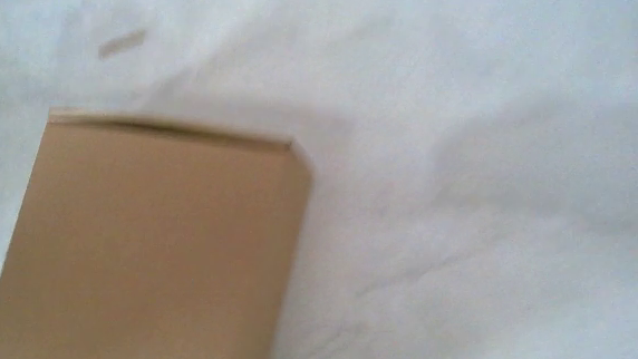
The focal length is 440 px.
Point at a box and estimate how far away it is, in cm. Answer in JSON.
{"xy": [145, 270], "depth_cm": 21.2}
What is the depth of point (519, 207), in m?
0.218
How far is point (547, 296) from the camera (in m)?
0.207
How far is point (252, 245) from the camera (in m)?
0.199
